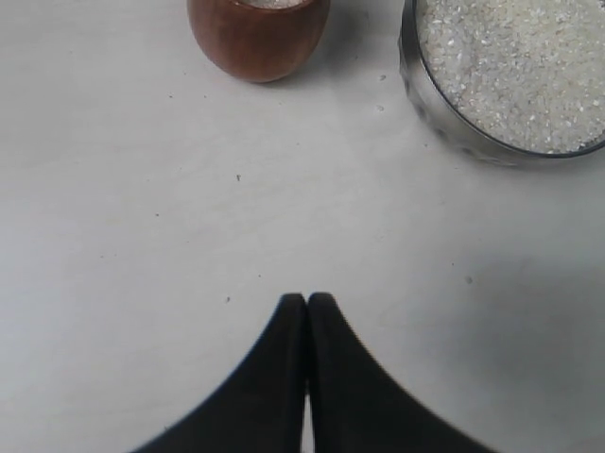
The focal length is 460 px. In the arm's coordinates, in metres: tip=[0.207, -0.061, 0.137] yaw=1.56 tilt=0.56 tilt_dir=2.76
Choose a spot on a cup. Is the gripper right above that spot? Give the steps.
Cup: at (257, 36)
Going straight down, the gripper lands at: (247, 302)
Error right in the picture ≈ -0.003 m
Error up in the picture ≈ 0.128 m
Picture right, in the arm's axes = (cos(yaw), sin(yaw)) = (cos(1.56), sin(1.56)) = (0.011, 1.000)
Picture up, in the arm's axes = (-sin(yaw), cos(yaw)) = (-1.000, 0.011)
Move = error right × picture right + error up × picture up = -0.003 × (0.011, 1.000) + 0.128 × (-1.000, 0.011) = (-0.128, -0.002) m
New position = tip + move = (0.207, -0.061) + (-0.128, -0.002) = (0.079, -0.063) m
Length of the move = √((-0.128)² + (-0.002)²) = 0.128 m
Lined up (within 0.02 m)? 0.128 ≥ 0.02, so no
